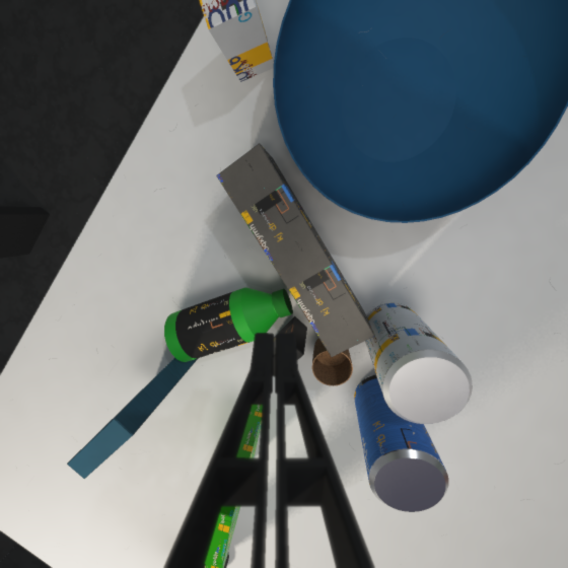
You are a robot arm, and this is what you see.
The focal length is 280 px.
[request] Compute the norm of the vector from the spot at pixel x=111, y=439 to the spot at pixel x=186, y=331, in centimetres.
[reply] 11 cm
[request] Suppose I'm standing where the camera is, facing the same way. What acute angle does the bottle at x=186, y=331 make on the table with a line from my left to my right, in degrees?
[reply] 21 deg
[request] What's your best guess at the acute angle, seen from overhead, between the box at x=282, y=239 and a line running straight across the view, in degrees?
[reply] 58 deg
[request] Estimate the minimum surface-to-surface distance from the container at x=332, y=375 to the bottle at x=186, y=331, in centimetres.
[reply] 5 cm
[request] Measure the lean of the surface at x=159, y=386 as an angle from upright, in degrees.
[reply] 0 deg
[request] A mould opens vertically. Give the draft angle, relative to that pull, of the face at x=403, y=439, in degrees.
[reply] 0 deg
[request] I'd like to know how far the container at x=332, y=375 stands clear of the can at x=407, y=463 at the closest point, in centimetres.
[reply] 3 cm
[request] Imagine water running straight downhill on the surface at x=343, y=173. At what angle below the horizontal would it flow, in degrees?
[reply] 30 deg
